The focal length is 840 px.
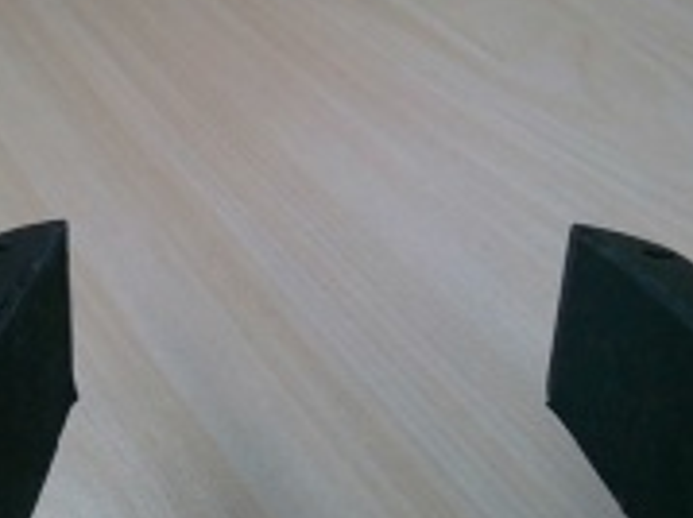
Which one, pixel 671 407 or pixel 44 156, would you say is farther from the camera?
pixel 44 156

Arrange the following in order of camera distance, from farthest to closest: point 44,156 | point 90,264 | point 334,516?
point 44,156 > point 90,264 > point 334,516

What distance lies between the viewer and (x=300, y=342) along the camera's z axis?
0.596ft

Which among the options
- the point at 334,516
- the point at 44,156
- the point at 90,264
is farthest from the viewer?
the point at 44,156

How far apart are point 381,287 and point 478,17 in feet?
0.321

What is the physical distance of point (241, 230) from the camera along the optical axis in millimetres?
201

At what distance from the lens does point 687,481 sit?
3.21 inches

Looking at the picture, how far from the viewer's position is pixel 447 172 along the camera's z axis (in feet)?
0.685

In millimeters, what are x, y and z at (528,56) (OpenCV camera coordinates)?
(48, -55, 233)

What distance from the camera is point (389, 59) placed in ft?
0.770

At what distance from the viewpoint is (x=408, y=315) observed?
18.5 centimetres

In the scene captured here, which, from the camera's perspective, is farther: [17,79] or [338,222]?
[17,79]

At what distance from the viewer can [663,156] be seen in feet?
0.686

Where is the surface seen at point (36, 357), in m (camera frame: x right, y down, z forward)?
(-0.033, 0.011, 0.086)

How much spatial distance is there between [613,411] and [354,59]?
161 millimetres

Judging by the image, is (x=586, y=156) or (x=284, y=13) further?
(x=284, y=13)

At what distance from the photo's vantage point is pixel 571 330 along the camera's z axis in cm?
10.4

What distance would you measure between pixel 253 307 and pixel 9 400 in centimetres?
11.1

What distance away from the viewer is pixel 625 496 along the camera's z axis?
3.65 inches

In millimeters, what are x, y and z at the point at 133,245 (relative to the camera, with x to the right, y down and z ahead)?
(-52, -3, 199)

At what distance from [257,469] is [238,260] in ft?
0.168

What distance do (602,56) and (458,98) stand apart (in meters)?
0.041

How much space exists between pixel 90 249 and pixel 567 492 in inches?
4.60
